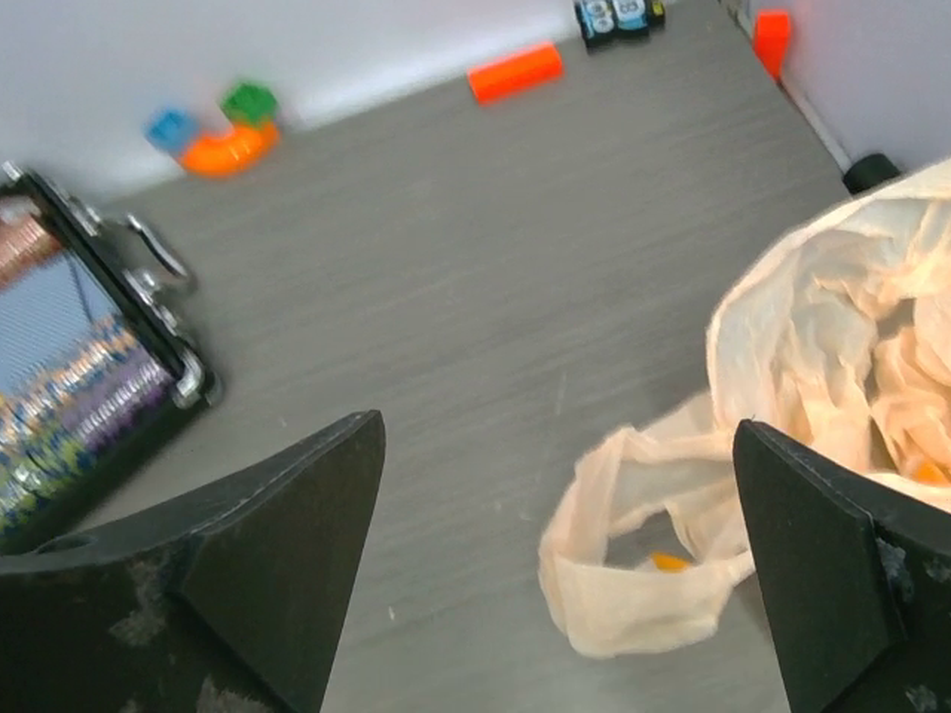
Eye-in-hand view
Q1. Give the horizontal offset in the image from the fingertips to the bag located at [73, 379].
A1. Probably 0.324 meters left.

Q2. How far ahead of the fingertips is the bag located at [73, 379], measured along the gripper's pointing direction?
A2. Still 0.174 meters.

